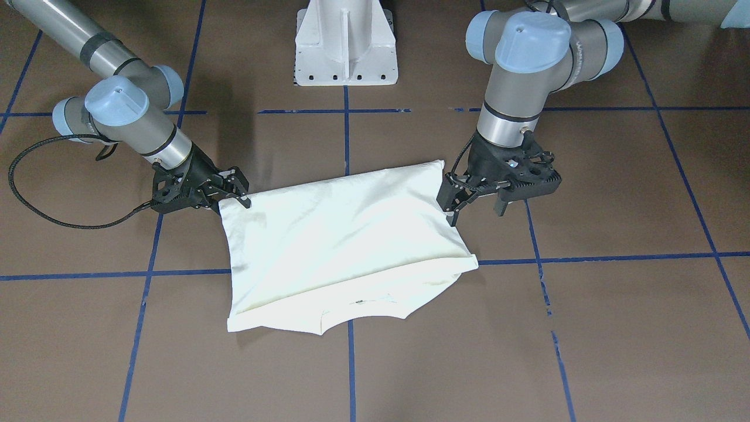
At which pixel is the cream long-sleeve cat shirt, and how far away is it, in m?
(385, 238), 0.850 m
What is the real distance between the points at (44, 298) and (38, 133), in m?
0.40
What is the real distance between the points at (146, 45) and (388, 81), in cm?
64.6
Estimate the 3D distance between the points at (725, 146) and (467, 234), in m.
0.72
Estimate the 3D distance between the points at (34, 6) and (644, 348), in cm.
128.5
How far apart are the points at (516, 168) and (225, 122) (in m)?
0.70
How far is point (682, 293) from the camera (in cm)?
84.3
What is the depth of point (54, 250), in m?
0.82
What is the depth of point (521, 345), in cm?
78.3
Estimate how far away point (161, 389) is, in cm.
72.3
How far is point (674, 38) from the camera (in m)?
1.16
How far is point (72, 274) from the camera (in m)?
0.81
